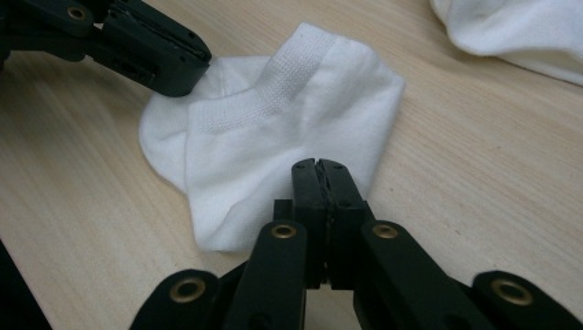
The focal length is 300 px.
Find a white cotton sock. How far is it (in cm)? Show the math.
Position in the image: (288, 107)
Edge pixels: (172, 181), (400, 78)
Size in pixels = sqrt((400 - 172)**2 + (181 - 78)**2) = 250 px
Actual size ~ 10.1 cm
Depth = focal length * actual size / size in pixels = 300 * 10.1 / 250 = 12.1 cm
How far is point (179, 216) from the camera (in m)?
0.120
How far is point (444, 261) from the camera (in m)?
0.104
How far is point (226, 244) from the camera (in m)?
0.091
